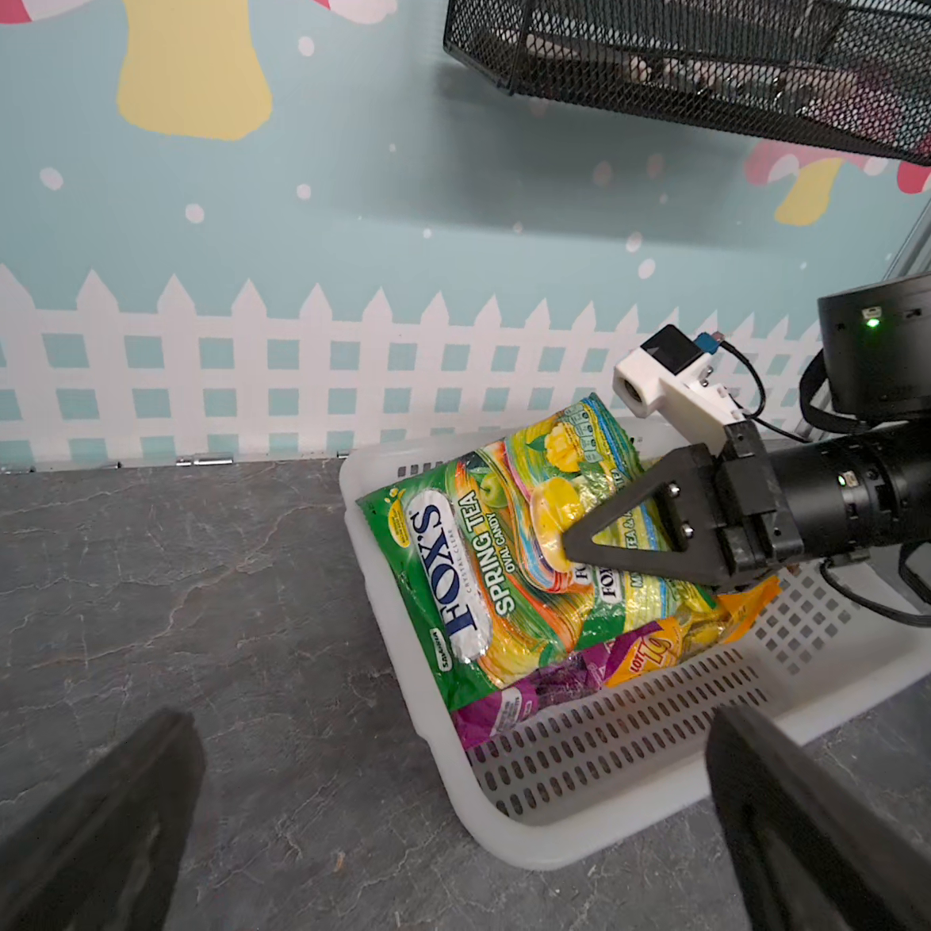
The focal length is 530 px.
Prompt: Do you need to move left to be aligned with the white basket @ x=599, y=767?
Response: no

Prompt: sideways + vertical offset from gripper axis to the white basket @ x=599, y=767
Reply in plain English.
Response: The in-plane displacement from the gripper axis to the white basket @ x=599, y=767 amounts to 100 mm right and 247 mm down.

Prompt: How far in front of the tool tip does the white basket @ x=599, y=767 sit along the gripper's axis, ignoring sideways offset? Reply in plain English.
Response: The gripper's remaining advance to be level with the white basket @ x=599, y=767 is 158 mm.

